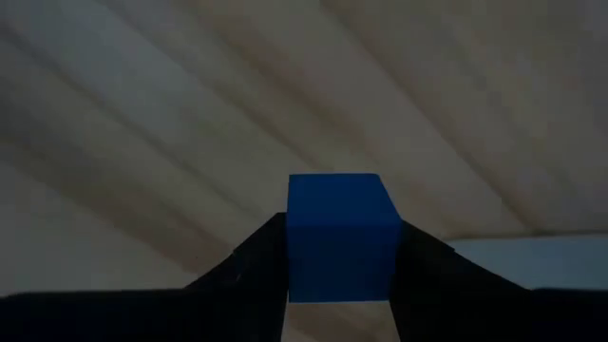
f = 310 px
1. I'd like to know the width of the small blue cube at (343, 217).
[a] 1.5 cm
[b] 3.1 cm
[b]
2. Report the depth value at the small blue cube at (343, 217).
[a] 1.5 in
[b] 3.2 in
[b]
